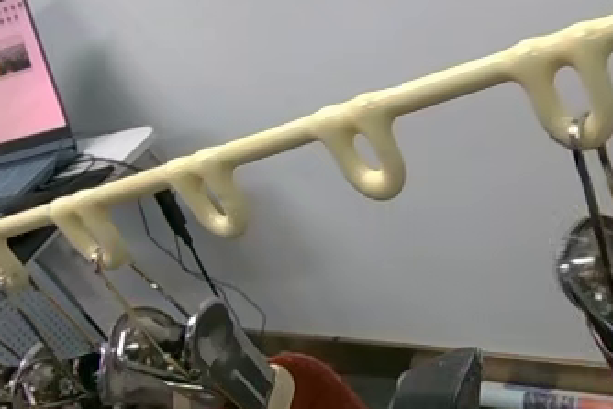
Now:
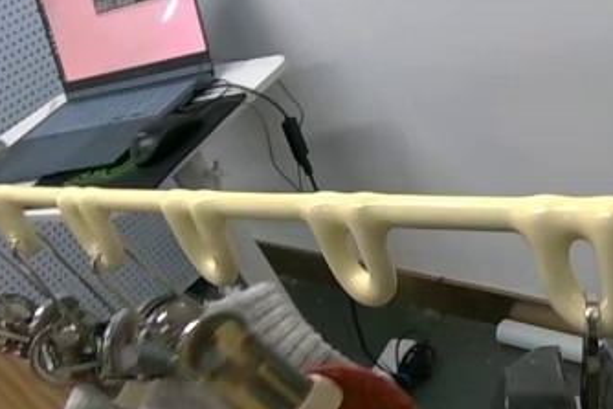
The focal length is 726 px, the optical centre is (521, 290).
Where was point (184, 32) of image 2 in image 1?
[40, 108]
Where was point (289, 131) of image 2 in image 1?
[163, 201]
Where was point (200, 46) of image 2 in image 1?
[60, 122]
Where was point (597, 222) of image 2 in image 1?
moved
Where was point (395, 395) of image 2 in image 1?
moved
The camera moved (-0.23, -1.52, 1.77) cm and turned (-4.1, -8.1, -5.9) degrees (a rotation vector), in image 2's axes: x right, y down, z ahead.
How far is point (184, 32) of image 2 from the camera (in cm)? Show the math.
Match in image 1: (40, 108)
Lens distortion: too large to triangulate
Depth by eye ~ 108.2 cm
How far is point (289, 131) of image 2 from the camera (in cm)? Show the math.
Match in image 1: (163, 201)
Lens distortion: small
With the camera's turn undone = (163, 201) rotated by (4.1, 8.1, 5.9) degrees = (292, 124)
Disparity in y = 124 - 131 = -7 px, too small to triangulate
Depth by eye ~ 102.4 cm
